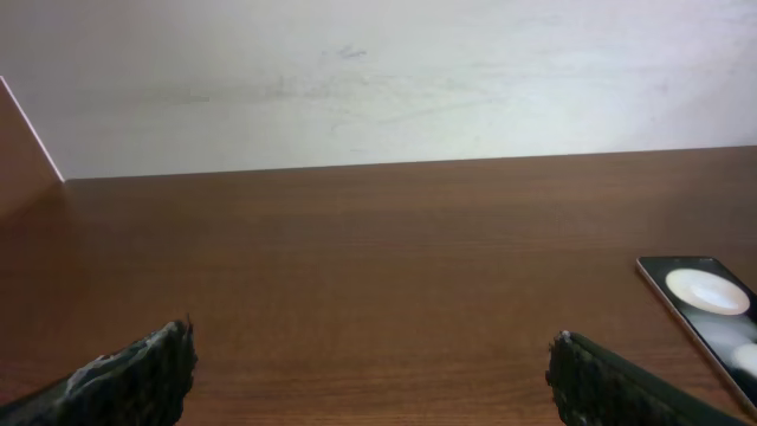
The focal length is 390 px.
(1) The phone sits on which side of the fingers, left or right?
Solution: right
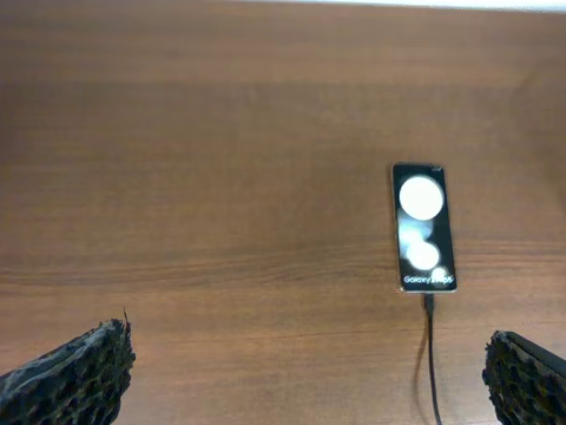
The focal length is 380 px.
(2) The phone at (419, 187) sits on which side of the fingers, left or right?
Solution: right
